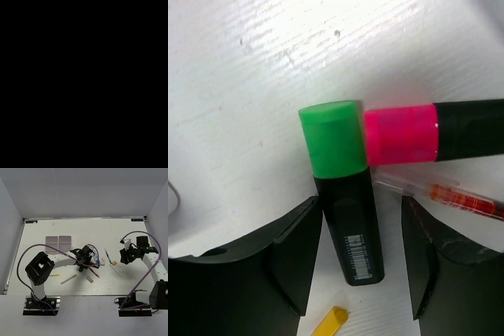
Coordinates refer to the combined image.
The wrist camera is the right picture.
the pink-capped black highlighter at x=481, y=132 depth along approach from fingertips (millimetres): 8
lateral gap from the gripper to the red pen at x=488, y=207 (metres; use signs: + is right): 0.069
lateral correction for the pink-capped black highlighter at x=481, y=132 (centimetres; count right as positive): 5.4
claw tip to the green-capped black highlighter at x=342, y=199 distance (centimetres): 2.2
